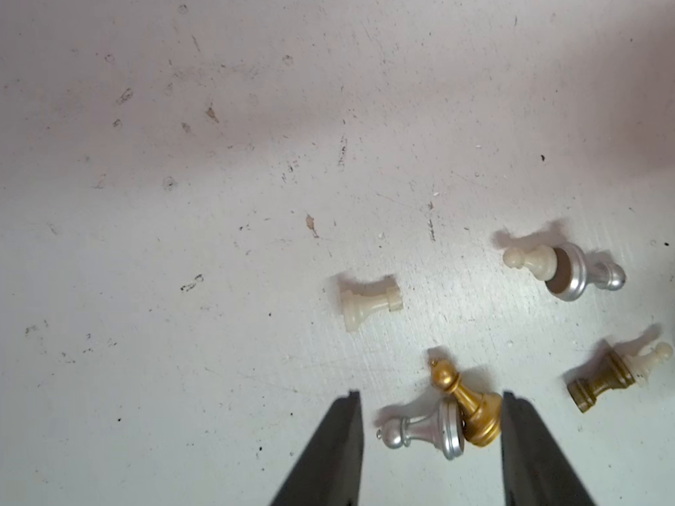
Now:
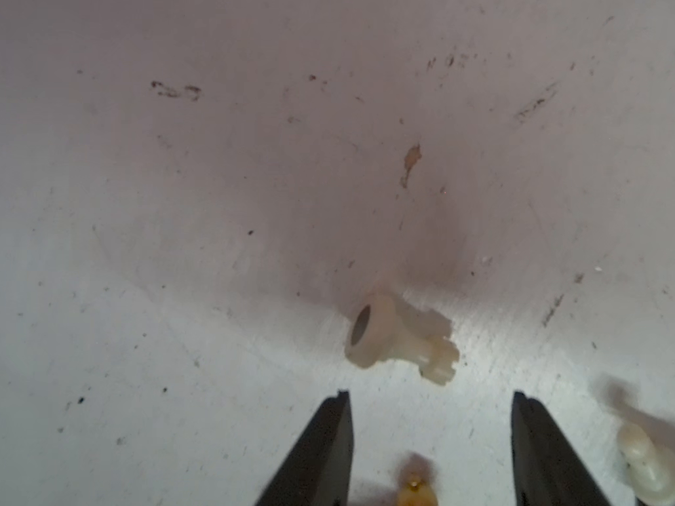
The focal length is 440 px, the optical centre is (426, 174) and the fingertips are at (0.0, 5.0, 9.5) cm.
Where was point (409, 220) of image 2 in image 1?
[332, 249]
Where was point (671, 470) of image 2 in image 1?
[543, 255]
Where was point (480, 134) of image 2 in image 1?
[330, 186]
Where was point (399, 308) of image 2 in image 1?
[357, 290]
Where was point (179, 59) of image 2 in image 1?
[182, 270]
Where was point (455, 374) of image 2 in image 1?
[410, 298]
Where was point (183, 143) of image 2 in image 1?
[212, 302]
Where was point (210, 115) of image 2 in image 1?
[214, 281]
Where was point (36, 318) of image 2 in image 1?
[214, 428]
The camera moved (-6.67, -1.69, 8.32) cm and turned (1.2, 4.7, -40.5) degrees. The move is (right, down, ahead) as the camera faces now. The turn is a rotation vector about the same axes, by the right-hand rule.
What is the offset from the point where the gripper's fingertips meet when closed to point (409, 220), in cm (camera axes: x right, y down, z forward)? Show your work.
Same point in image 1: (332, 249)
Lens distortion: small
Corrected for the turn = (332, 249) rotated by (-1.2, -4.7, 40.5) degrees = (266, 166)
Shift in x = 266 - 409 = -143 px
Pixels from centre = 266 - 426 = -160 px
Depth = (focal length × move right - pixels from centre × move ahead) / shift = (440 × (-6.67) - (-160) × 8.32) / (-143) = (-2934.8 - (-1331.2)) / (-143) = -1603.6 / (-143) = 11.2 cm
Right of the camera = (x - centre x) × depth / focal length = (409 - 426) × 11.2 / 440 = -0.4 cm
Down from the camera = (y - centre y) × depth / focal length = (220 - 174) × 11.2 / 440 = 1.2 cm
From the fingertips = (right, down, depth) - fingertips = (-0.4, 1.2, 11.2) - (0.0, 5.0, 9.5) = (-0.4, -3.8, 1.7) cm
Between the fingers? no
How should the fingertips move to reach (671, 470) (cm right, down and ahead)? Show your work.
Same point in image 1: (543, 255)
Lens distortion: small
Corrected for the turn = (543, 255) rotated by (-1.2, -4.7, 40.5) degrees = (426, 307)
Shift in x = 426 - 671 = -245 px
Pixels from centre = 426 - 426 = 0 px
Depth = (focal length × move right - pixels from centre × move ahead) / shift = (440 × (-6.67) - 0 × 8.32) / (-245) = (-2934.8 - 0) / (-245) = -2934.8 / (-245) = 12.0 cm
Right of the camera ≈ 6.7 cm
Down from the camera ≈ 7.6 cm
From the fingertips = (right, down, depth) - fingertips = (6.7, 7.6, 12.0) - (0.0, 5.0, 9.5) = (6.7, 2.6, 2.5) cm
Between the fingers? no
